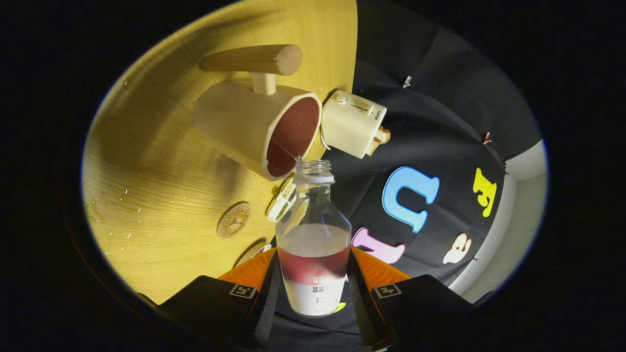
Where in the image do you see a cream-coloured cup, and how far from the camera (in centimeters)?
(254, 127), 8.3 centimeters

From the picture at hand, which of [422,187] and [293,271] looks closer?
[293,271]

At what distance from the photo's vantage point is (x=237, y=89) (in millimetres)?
92

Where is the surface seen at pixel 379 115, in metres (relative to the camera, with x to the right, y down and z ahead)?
(0.164, -0.202, 0.369)

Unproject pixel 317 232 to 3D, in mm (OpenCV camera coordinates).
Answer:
(0, 39, 103)

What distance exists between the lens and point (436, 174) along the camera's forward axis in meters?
0.721

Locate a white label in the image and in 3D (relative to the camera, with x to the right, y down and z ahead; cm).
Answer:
(315, 298), at (-0.1, 11.5, 10.3)

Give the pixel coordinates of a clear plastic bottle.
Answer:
(313, 244)

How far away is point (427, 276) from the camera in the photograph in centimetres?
6.4

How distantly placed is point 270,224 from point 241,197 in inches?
8.43

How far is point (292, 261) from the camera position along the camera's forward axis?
0.104 m

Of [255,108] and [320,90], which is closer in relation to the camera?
[255,108]

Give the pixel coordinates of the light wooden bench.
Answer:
[146,161]

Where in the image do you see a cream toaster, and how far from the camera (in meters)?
[353,123], 0.380 meters

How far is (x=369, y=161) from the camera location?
2.486 feet

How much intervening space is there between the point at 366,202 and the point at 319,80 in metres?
0.603

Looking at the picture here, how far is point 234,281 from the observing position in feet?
0.239

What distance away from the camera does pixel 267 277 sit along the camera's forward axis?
8.5 centimetres

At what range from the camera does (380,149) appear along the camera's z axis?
30.21 inches

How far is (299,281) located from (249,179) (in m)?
0.215

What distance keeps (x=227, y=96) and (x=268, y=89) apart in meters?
0.043

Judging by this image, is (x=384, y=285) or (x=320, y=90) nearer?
(x=384, y=285)

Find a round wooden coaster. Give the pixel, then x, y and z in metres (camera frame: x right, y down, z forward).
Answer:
(234,220), at (-0.147, 0.077, 0.250)
